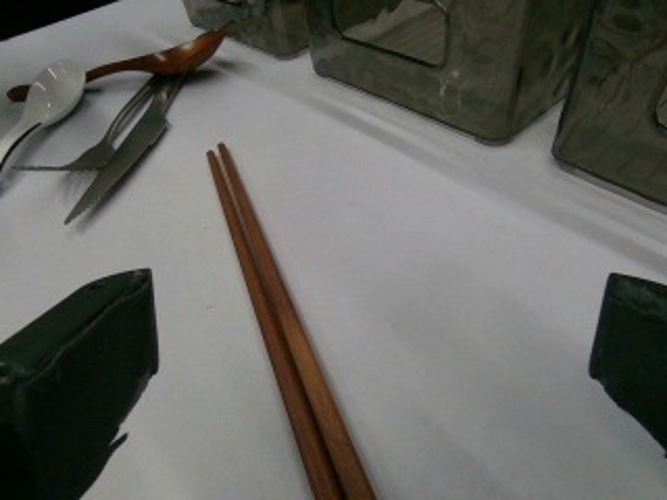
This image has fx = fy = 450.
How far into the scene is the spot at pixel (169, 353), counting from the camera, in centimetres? 16.7 centimetres
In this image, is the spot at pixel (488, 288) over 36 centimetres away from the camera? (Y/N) N
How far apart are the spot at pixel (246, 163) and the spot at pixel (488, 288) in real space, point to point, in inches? 5.6 inches
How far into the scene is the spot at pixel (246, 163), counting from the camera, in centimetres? 24.5 centimetres
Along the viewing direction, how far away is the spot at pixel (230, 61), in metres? 0.342 metres
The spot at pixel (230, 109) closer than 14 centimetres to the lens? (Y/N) N
